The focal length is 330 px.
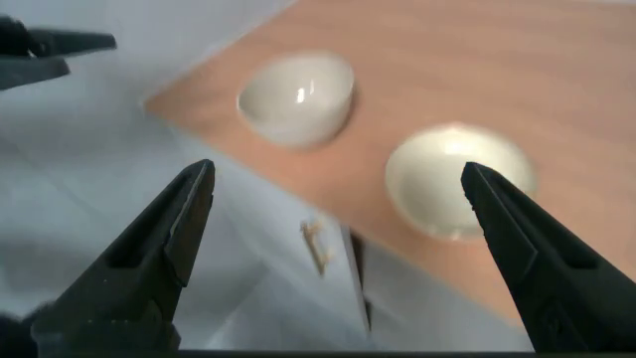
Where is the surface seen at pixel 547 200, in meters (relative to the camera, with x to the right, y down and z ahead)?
(0.221, 0.020, 0.309)

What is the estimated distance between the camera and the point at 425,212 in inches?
12.63

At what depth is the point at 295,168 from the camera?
1.336 feet

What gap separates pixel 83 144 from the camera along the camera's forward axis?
51.5 cm

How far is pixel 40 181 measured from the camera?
496 mm

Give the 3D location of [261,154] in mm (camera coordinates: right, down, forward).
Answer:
(-74, -32, 434)

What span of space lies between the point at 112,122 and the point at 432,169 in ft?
1.65

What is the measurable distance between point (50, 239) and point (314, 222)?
470mm

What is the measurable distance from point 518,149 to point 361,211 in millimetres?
173

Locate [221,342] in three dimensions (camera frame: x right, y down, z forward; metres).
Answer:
(-0.300, 0.512, 1.012)

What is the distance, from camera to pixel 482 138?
1.138 ft

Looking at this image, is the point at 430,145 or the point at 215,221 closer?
the point at 430,145

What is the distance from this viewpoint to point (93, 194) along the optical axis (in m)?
0.56

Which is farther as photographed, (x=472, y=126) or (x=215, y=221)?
(x=215, y=221)

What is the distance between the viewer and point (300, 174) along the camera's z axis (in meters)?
0.40

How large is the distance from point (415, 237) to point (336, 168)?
0.414 ft

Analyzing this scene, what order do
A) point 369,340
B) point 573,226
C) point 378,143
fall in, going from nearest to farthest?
point 573,226 < point 378,143 < point 369,340

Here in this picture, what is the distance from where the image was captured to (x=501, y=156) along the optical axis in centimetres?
33.3

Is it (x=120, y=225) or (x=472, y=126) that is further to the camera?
(x=120, y=225)

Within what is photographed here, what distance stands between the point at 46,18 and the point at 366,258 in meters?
0.58

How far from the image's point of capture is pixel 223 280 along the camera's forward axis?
39.16 inches

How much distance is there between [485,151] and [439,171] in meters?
0.05

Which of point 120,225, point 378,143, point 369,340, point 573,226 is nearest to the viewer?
point 573,226
